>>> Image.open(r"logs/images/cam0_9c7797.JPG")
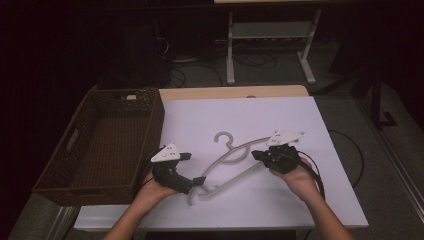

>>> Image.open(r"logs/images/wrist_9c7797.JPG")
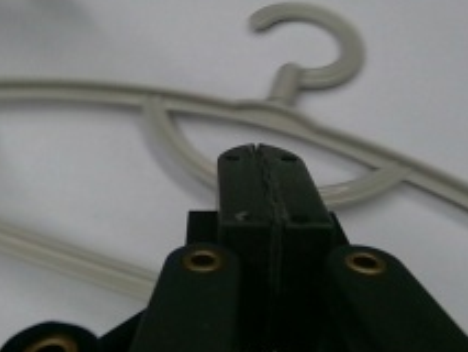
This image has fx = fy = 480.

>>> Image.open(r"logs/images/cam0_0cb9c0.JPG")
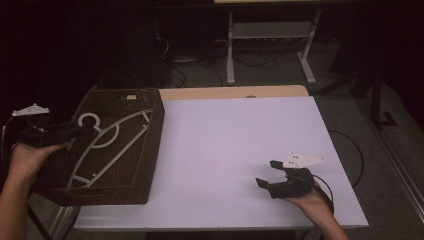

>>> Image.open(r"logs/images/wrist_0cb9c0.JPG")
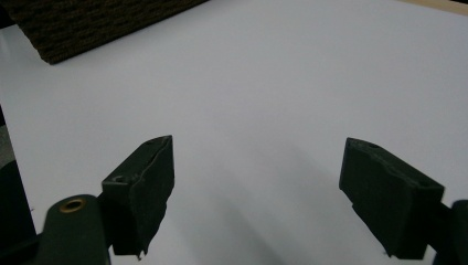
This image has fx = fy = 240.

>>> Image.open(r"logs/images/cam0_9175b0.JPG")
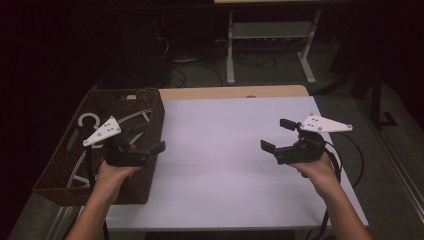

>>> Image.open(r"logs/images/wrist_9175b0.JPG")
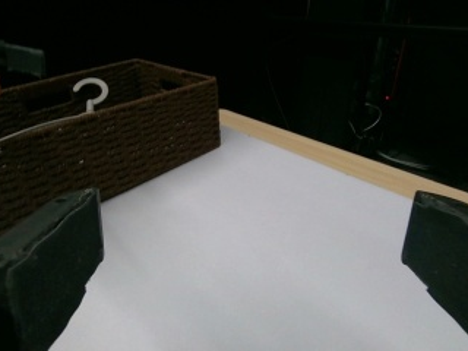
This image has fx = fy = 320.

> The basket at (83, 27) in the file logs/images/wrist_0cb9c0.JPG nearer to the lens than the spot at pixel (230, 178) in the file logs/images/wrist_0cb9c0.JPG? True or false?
False
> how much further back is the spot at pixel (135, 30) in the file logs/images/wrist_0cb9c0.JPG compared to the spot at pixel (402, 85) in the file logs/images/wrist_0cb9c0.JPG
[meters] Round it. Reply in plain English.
Approximately 0.12 m.
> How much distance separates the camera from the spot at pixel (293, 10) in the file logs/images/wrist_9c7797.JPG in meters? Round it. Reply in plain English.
The spot at pixel (293, 10) in the file logs/images/wrist_9c7797.JPG sits about 0.27 m away.
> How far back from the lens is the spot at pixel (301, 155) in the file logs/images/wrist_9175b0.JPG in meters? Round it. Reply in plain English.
The depth is 0.57 m.
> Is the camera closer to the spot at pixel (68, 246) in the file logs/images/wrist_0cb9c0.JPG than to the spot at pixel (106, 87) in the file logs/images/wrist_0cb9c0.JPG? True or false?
True
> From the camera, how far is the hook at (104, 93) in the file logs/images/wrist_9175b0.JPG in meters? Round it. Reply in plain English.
Roughly 0.61 m from the viewpoint.
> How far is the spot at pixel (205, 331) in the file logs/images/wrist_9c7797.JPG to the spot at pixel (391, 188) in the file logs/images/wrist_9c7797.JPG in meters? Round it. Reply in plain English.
Approximately 0.18 m.
